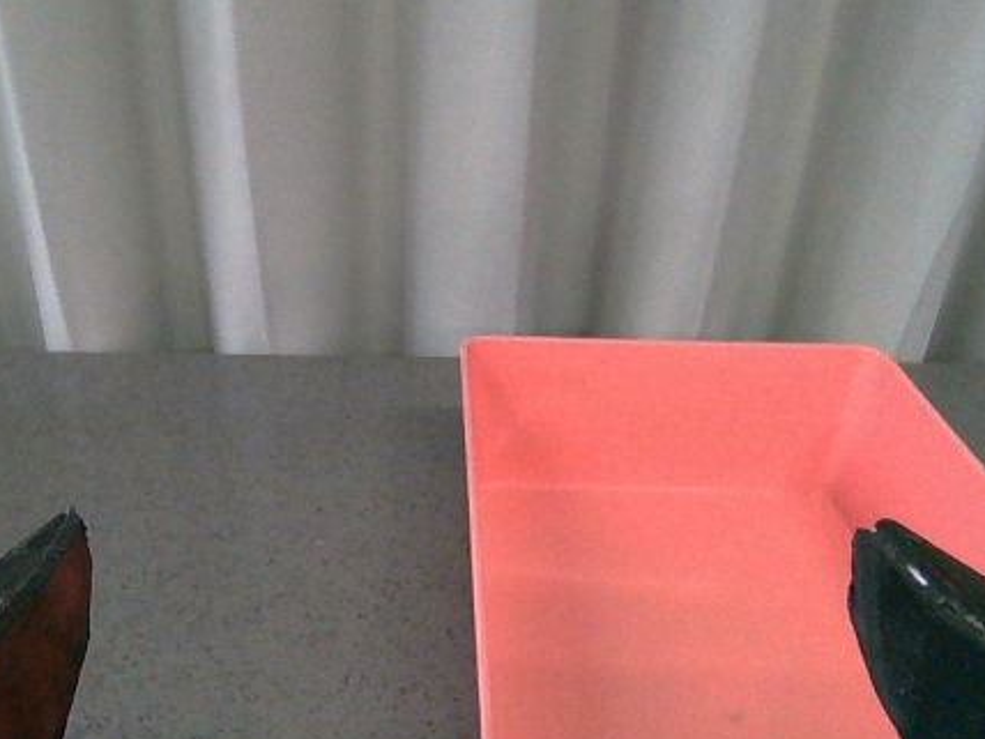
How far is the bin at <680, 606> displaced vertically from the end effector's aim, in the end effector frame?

30.0 centimetres down.

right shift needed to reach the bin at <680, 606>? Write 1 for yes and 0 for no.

1

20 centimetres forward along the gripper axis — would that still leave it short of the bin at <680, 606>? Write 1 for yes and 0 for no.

1

